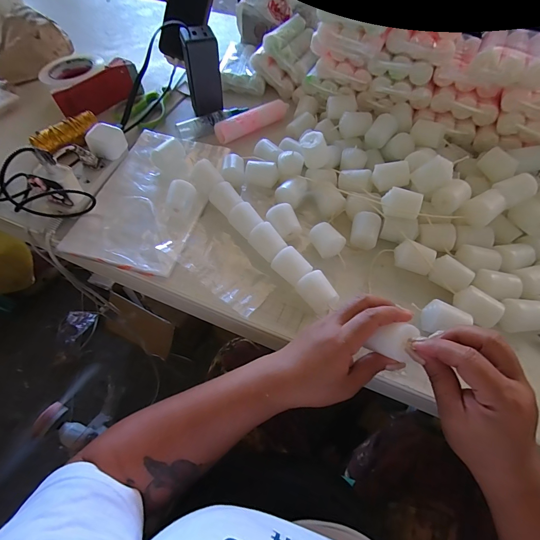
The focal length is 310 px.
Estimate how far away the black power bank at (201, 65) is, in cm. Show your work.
Edge pixels: (196, 26), (210, 114)
True size ≈ 15.3 cm
Size in pixels = √((210 − 196)² + (114 − 26)²) = 89 px
Distance from the camera = focal length × true size ÷ size in pixels = 310 × 15.3 ÷ 89 = 53.3 cm
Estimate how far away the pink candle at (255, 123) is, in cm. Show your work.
Edge pixels: (216, 136), (288, 104)
True size ≈ 14.2 cm
Size in pixels = √((288 − 216)² + (136 − 104)²) = 79 px
Distance from the camera = focal length × true size ÷ size in pixels = 310 × 14.2 ÷ 79 = 55.7 cm
